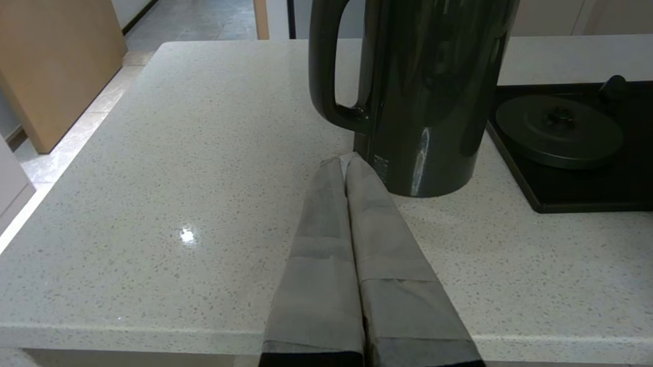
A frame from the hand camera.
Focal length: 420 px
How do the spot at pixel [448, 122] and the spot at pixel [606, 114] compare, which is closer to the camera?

the spot at pixel [448, 122]

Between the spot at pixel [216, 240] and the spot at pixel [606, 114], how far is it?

about 51.9 centimeters

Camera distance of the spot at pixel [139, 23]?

about 275.9 centimeters

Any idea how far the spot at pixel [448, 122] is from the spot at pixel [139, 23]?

about 294.1 centimeters

